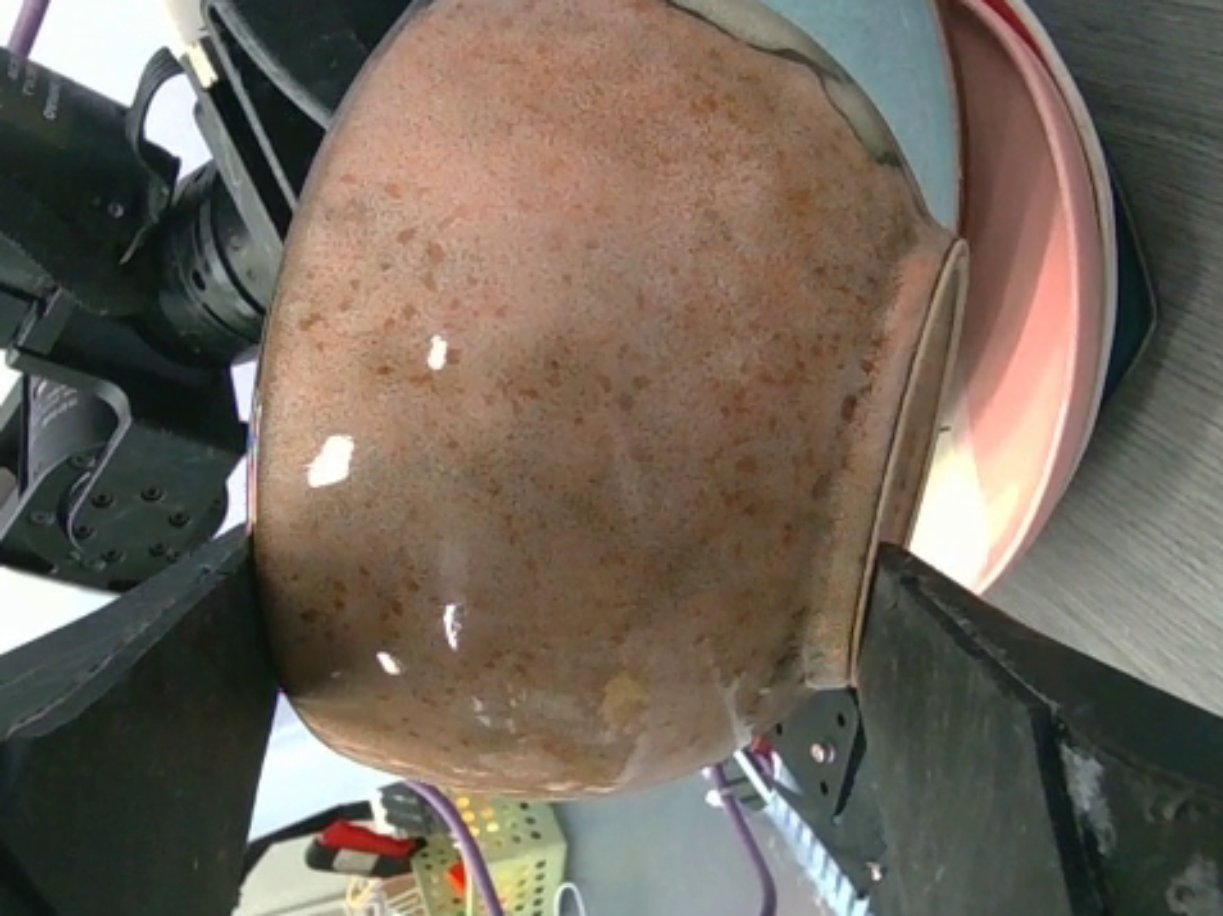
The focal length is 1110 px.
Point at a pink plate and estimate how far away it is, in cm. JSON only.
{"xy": [1037, 296], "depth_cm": 29.4}
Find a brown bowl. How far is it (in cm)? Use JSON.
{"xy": [621, 283], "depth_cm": 11.3}
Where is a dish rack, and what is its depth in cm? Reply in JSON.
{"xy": [516, 827], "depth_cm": 86.6}
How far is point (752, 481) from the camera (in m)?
0.117
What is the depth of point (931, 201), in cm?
29.9
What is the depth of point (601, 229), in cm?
11.3
